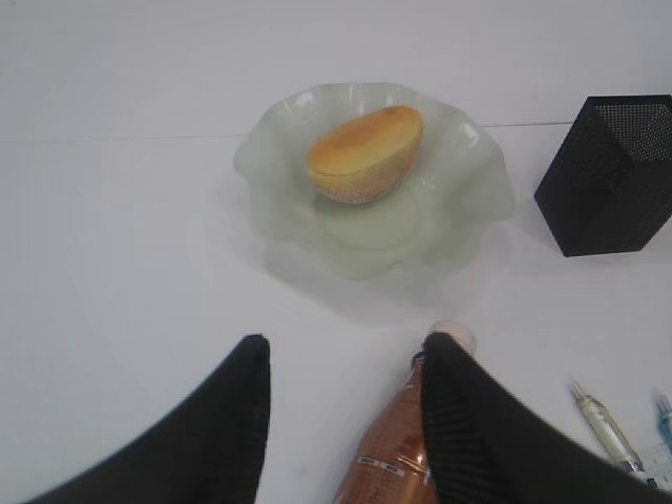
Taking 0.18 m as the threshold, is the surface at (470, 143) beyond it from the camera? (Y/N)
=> Y.
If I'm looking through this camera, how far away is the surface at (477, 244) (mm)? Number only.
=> 374
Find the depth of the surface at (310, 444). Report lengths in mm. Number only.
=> 322
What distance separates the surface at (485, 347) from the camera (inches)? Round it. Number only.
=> 15
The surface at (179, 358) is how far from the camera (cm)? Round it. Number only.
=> 35
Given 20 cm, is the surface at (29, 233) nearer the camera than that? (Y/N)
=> N.
